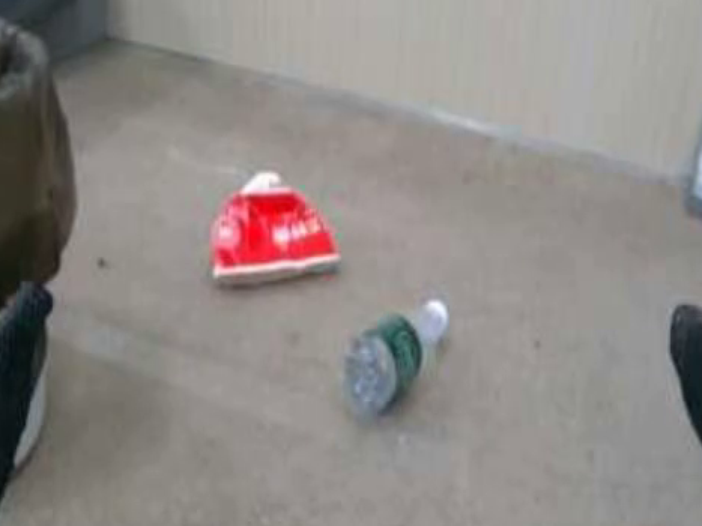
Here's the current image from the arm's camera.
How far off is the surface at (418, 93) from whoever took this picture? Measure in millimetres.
Looks like 1467 mm.
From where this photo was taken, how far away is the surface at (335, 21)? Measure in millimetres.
Approximately 1476 mm.
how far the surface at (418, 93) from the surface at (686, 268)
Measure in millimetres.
It comes to 577 mm.
